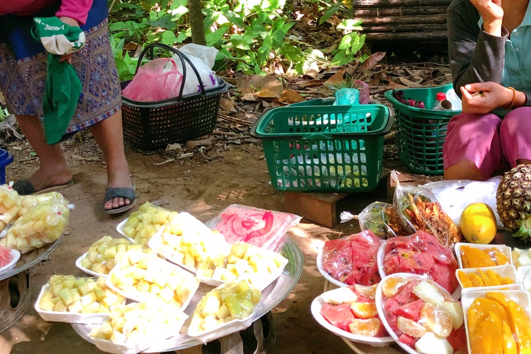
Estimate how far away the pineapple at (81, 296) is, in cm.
235.5
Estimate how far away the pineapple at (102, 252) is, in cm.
259.2
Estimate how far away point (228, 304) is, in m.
2.252
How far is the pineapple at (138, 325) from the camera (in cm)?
220.1
